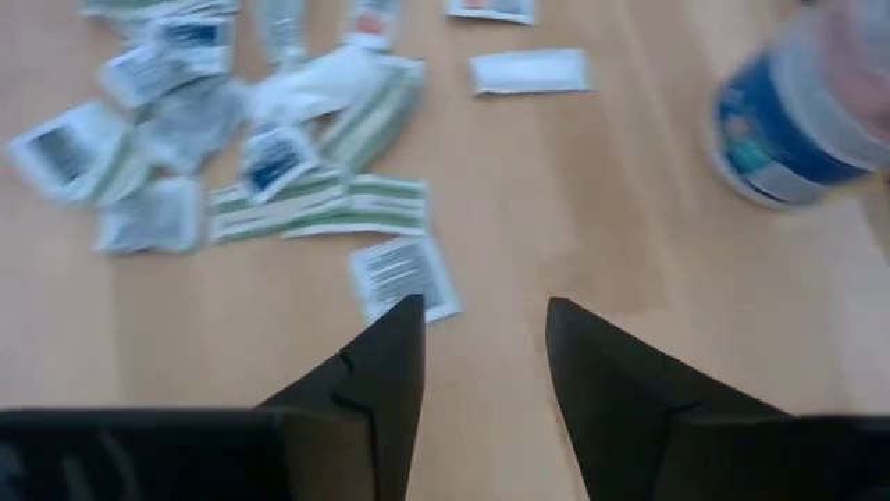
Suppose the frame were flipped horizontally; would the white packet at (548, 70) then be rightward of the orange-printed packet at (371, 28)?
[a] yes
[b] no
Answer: [b]
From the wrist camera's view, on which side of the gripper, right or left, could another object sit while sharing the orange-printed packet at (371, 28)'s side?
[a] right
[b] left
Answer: [b]
